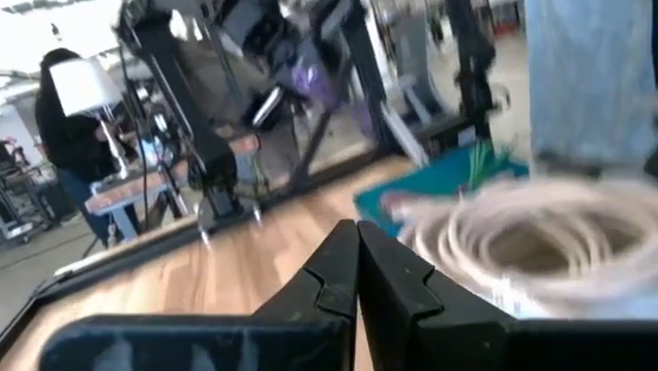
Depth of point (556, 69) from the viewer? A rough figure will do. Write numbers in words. Two thousand two hundred ninety-six millimetres
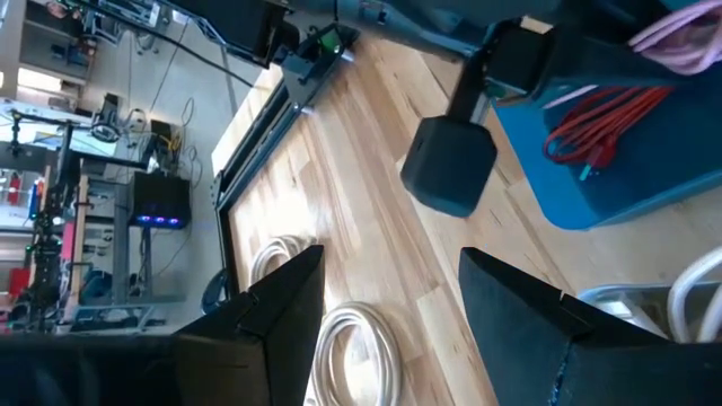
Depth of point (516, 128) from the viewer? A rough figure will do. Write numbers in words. Two hundred sixty millimetres
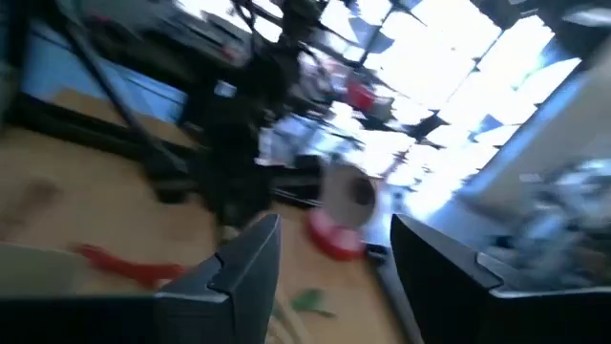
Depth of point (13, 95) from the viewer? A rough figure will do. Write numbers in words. Four hundred seventy-nine millimetres
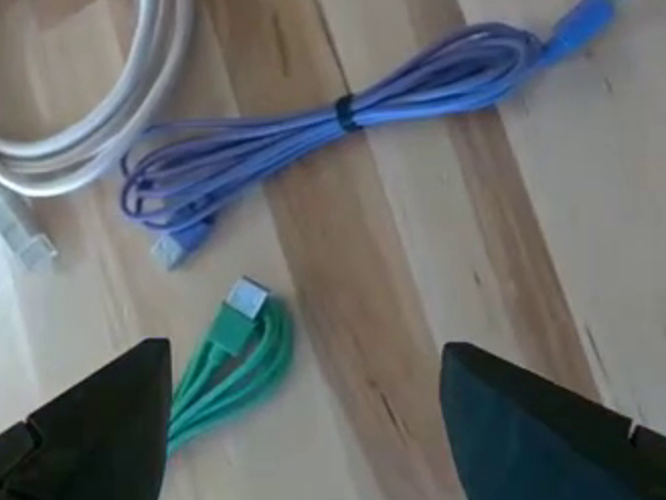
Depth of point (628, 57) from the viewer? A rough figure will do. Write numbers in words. Two hundred seventeen millimetres
